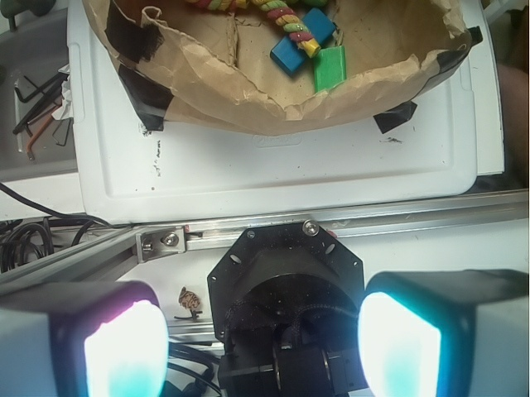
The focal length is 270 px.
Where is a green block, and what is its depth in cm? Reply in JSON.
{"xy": [330, 61], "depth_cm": 26.1}
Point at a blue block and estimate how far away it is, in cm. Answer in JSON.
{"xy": [286, 54], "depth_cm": 26.3}
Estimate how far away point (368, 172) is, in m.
0.272
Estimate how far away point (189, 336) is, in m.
0.273
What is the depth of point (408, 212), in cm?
27.0
